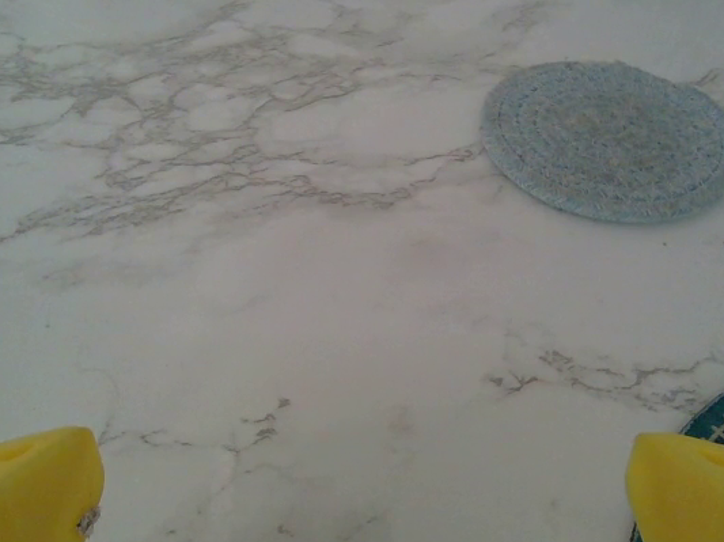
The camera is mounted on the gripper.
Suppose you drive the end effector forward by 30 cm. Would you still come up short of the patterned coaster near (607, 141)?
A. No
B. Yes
A
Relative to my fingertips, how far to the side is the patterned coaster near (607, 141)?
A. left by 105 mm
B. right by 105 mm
B
